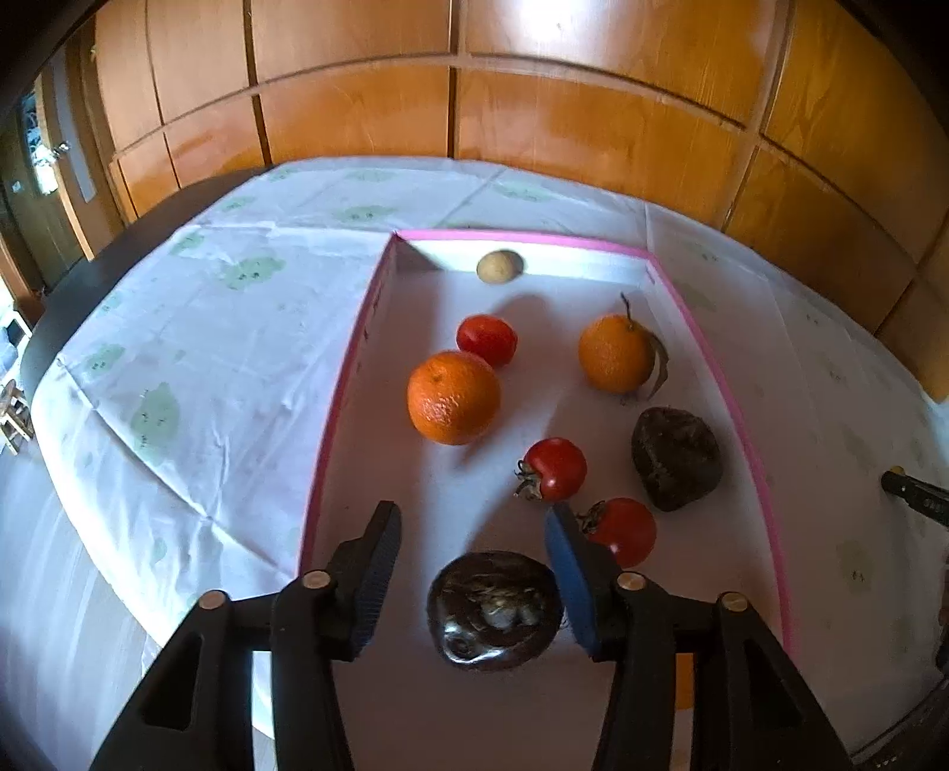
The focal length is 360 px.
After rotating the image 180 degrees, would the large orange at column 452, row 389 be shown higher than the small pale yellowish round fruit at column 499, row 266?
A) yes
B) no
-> A
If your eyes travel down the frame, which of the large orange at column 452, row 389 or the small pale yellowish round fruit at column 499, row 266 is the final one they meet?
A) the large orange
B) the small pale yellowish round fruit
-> A
